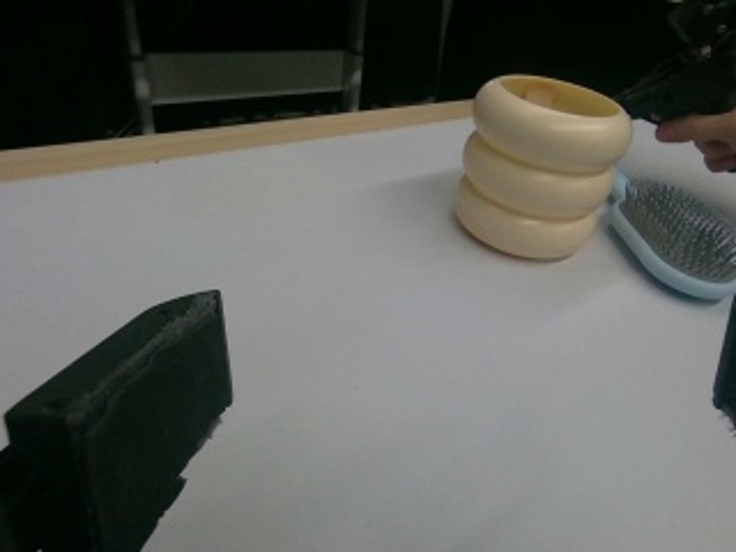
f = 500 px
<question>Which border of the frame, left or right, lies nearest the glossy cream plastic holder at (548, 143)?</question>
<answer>right</answer>
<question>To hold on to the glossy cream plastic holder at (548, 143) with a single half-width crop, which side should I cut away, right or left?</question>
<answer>left</answer>
